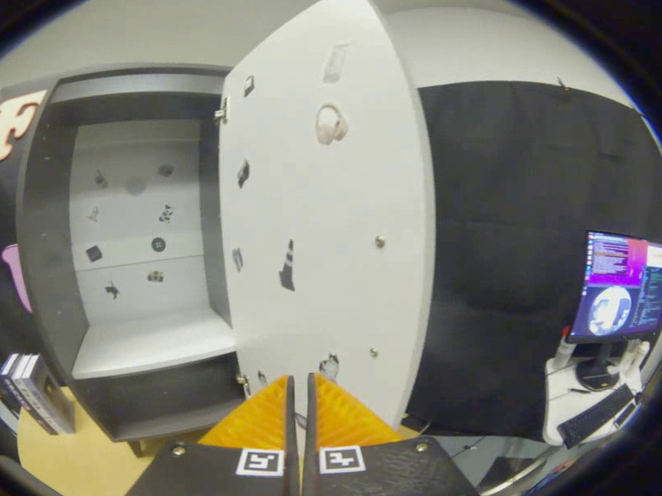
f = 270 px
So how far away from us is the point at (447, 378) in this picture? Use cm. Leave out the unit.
104.7

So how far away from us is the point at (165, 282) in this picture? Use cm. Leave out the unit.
58.8

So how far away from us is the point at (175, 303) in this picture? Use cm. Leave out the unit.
60.5

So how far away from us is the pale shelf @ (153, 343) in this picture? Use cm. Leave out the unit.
40.9

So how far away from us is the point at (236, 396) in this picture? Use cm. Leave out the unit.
49.4

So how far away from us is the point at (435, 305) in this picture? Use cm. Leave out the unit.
111.4

